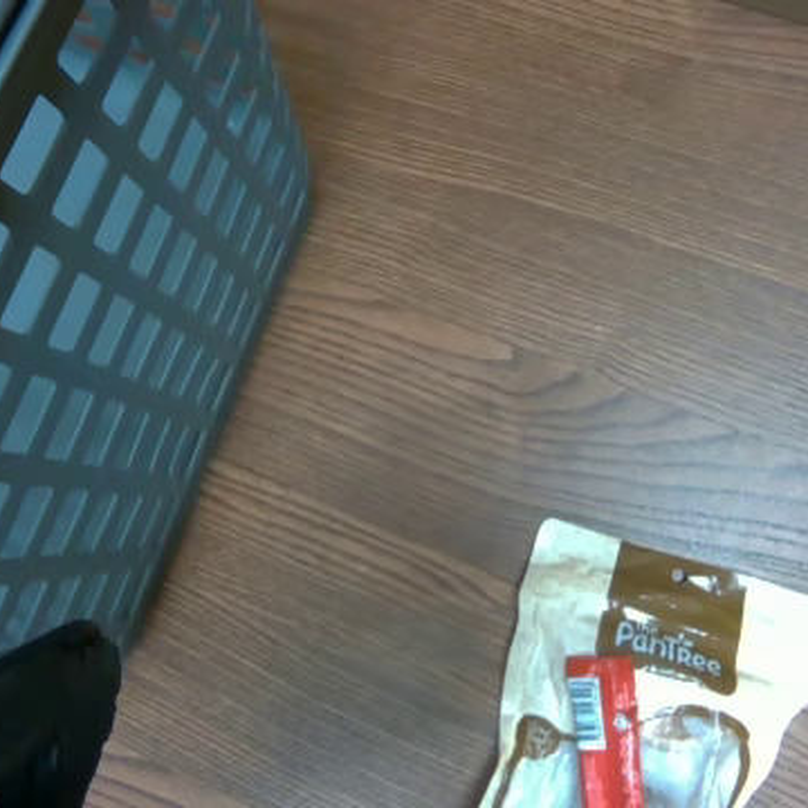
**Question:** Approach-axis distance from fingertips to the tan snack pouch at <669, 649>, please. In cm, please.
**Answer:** Roughly 20.0 centimeters.

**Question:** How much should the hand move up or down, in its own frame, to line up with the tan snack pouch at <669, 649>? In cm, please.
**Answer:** 19.5 centimeters down.

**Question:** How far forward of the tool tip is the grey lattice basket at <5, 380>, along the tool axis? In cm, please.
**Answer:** Roughly 12.6 centimeters.

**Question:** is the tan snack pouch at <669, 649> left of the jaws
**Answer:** No.

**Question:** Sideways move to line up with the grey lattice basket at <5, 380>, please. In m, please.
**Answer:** 0.144 meters to the left.

